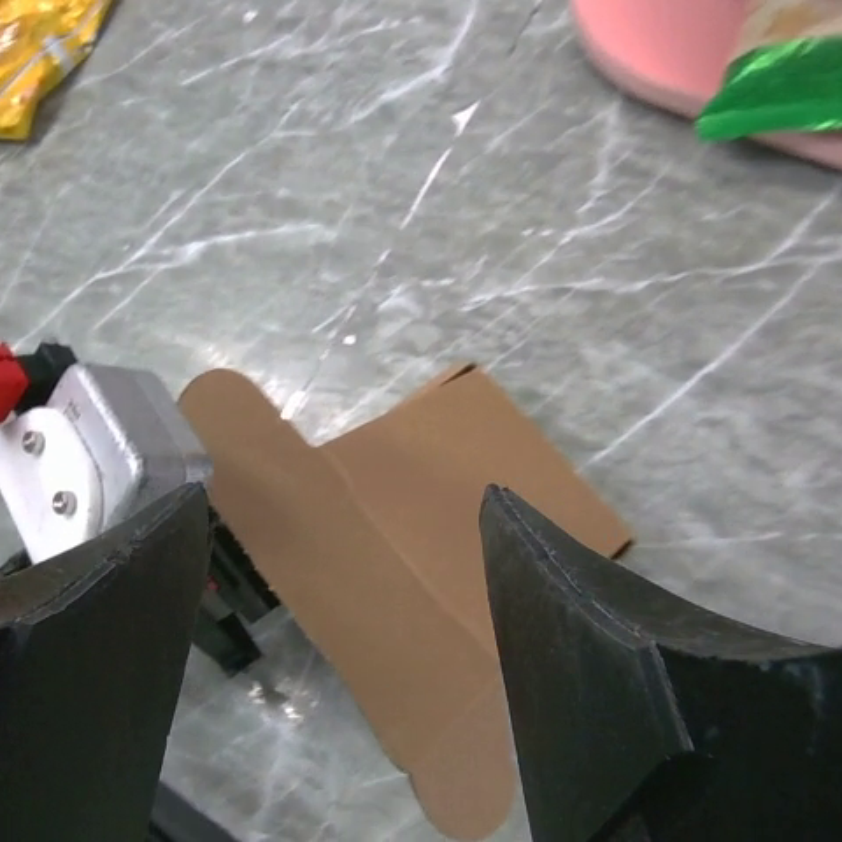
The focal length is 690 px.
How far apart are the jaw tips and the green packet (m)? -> about 0.340 metres
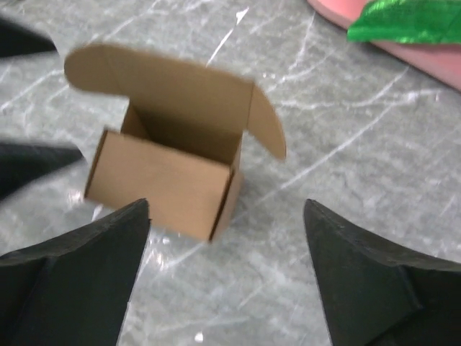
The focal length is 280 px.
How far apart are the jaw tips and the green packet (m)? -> about 0.291 metres
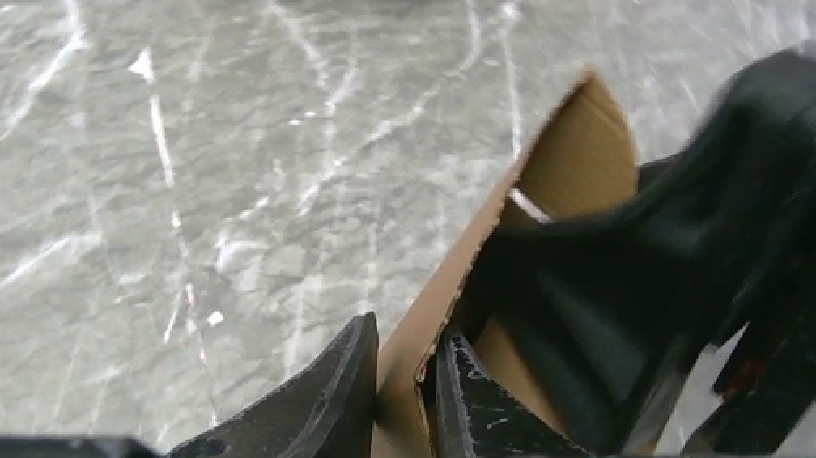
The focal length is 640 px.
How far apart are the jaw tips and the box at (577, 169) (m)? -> about 0.080 metres
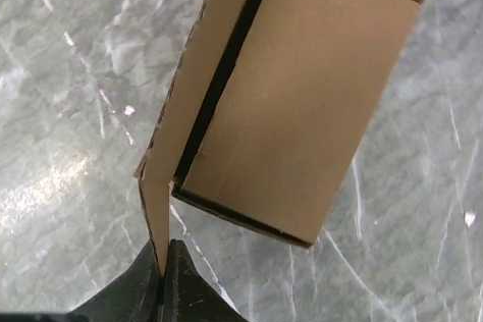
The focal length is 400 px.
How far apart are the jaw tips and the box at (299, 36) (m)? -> about 0.094 metres
